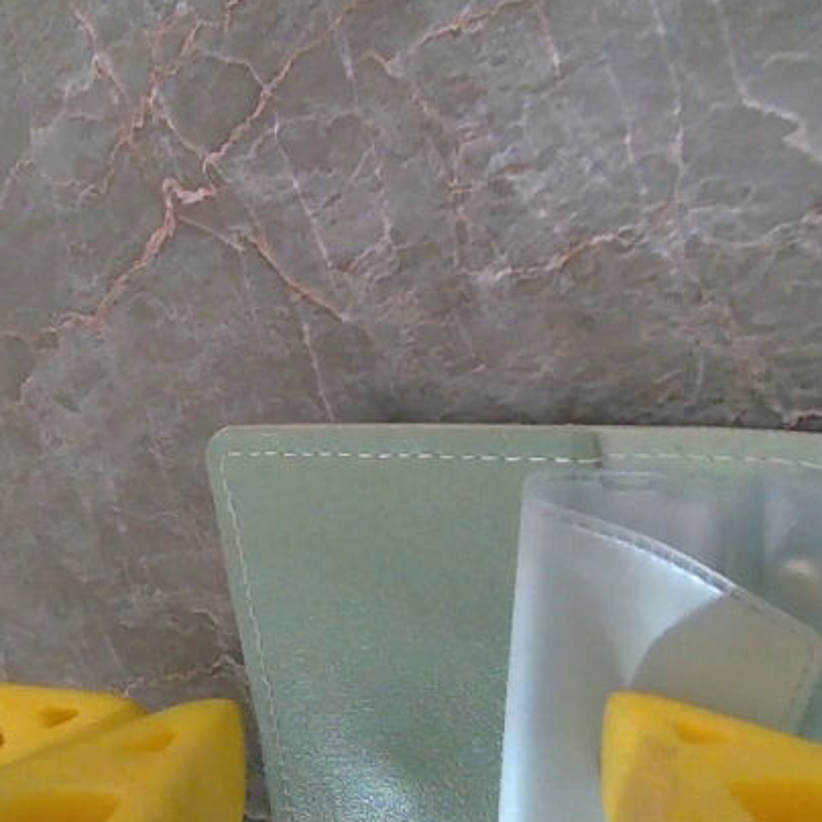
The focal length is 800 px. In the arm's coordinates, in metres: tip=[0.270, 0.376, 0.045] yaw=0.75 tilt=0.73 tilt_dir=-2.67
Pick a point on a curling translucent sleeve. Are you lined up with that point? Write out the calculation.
Curling translucent sleeve: pixel (652, 662)
Where the gripper would land, going straight down: (517, 656)
Offset right in the picture: about 0.018 m
Offset up in the picture: about 0.005 m
Picture right, in the arm's axes = (cos(yaw), sin(yaw)) = (cos(0.75), sin(0.75)) = (0.732, 0.682)
Picture up, in the arm's axes = (-sin(yaw), cos(yaw)) = (-0.682, 0.732)
Move = offset right * picture right + offset up * picture up = 0.018 * (0.732, 0.682) + 0.005 * (-0.682, 0.732) = (0.010, 0.016) m
New position = tip + move = (0.270, 0.376) + (0.010, 0.016) = (0.280, 0.392) m
Length of the move = sqrt(0.010^2 + 0.016^2) = 0.019 m
Lined up (within 0.02 m)? 0.019 < 0.02, so yes
